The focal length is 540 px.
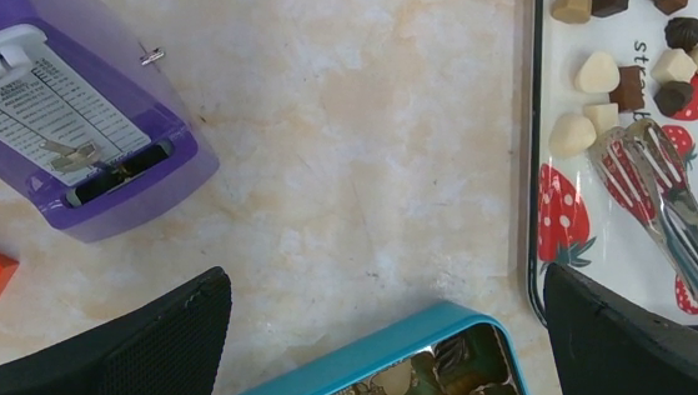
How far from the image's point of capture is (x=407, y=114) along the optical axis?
375 millimetres

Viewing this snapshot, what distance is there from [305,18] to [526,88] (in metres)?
0.168

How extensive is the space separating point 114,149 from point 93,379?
189 millimetres

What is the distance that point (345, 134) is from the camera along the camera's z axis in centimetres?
36.5

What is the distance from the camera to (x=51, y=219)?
26.6 cm

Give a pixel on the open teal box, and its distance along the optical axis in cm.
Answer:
(349, 363), 32.5 cm

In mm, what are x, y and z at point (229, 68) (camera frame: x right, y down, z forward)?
(-76, -82, 351)

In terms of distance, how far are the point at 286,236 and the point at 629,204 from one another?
254 millimetres

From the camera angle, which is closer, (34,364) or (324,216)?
(34,364)

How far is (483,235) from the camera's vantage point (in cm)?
38.4

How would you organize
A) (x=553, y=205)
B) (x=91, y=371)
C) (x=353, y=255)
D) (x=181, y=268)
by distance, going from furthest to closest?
(x=553, y=205), (x=353, y=255), (x=181, y=268), (x=91, y=371)

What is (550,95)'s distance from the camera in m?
0.394

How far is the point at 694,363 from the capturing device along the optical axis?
3.02 inches

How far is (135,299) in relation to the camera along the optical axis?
33.4cm

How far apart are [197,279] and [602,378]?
0.095 metres

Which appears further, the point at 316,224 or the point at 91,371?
the point at 316,224

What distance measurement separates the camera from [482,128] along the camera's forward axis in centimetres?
38.7

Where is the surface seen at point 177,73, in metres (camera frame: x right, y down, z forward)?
(-0.106, -0.077, 0.344)
